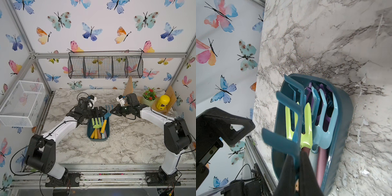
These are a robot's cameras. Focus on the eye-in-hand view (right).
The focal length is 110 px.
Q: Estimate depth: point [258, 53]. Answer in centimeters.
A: Maybe 63.8 centimeters.
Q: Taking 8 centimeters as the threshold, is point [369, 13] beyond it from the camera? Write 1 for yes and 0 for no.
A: 1
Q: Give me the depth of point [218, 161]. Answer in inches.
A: 25.8 inches.
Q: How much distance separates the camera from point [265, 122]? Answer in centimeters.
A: I'd say 48.8 centimeters.
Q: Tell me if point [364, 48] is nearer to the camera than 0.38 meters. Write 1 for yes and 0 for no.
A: 1
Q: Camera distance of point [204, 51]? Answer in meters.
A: Somewhere near 0.503 meters.
